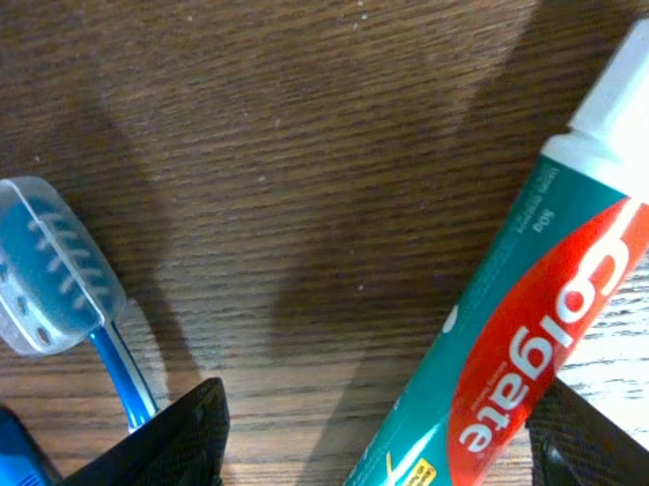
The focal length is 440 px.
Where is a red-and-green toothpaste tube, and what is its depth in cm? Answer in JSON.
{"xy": [601, 196], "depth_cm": 6.5}
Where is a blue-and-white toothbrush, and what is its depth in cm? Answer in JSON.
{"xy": [27, 258], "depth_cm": 8.8}
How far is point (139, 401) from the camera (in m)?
0.102
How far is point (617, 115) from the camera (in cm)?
6.4
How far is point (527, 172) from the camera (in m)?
0.084
